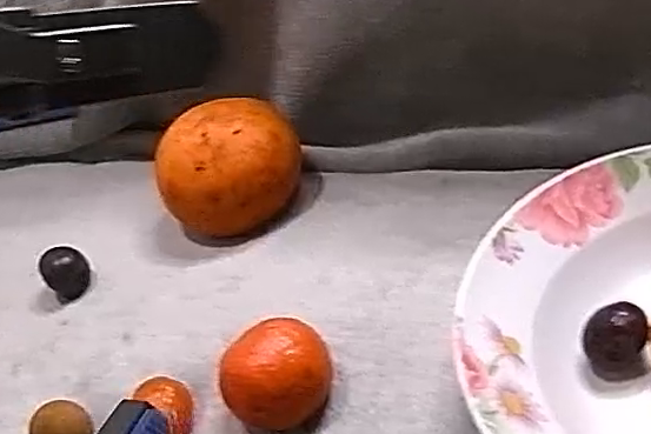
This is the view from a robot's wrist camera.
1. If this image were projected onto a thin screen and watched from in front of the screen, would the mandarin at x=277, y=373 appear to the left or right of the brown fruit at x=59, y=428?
Right.
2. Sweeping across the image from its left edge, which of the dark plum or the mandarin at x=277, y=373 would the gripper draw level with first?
The mandarin.
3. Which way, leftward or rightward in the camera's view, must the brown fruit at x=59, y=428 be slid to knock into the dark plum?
Rightward.
